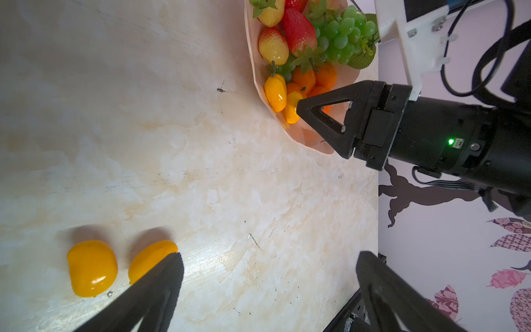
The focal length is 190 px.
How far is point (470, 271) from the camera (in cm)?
51.4
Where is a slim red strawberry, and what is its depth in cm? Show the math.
Location: (299, 29)
Edge pixels: (285, 34), (313, 27)
Span in the image = sqrt((313 - 285)^2 + (34 - 27)^2) = 29 px
Actual span: about 3.6 cm
Depth = focal length * actual span / span in the image = 190 * 3.6 / 29 = 23.6 cm
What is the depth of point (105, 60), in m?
0.149
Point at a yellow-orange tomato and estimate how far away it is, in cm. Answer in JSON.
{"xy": [91, 257], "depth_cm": 13.2}
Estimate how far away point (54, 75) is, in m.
0.130
